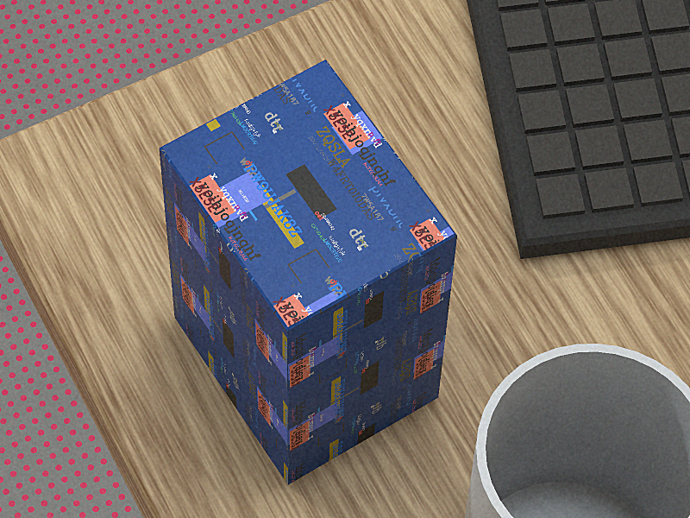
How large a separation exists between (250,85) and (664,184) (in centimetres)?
16.8

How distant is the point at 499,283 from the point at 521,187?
0.124ft

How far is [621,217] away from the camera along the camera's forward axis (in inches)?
38.22

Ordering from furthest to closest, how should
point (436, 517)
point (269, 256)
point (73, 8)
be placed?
point (73, 8) > point (436, 517) > point (269, 256)

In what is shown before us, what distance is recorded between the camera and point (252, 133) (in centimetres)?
85.4

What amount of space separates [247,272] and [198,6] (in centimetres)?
113.6

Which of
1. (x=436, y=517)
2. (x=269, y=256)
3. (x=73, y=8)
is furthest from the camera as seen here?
(x=73, y=8)

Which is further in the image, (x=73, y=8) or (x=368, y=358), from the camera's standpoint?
(x=73, y=8)

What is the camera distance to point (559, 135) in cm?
98.4

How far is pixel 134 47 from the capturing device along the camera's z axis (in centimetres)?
192.8

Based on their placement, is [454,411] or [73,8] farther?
[73,8]

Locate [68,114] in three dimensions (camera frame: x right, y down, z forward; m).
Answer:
(-0.109, -0.057, 1.004)

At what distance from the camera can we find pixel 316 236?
0.836 m

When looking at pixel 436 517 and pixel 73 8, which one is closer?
pixel 436 517

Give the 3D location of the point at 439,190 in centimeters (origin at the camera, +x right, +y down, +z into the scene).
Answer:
(3.7, -2.7, 99.1)

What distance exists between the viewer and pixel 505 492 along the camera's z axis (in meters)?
0.922

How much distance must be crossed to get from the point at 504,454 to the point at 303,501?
0.086 meters

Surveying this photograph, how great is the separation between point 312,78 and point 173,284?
0.368 feet

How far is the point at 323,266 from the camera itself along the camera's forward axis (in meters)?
0.831

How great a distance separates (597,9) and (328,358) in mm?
228

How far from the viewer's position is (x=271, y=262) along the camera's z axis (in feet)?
2.726

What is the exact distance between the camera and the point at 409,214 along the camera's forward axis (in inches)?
33.08

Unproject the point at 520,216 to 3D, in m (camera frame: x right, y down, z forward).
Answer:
(0.067, -0.016, 0.971)
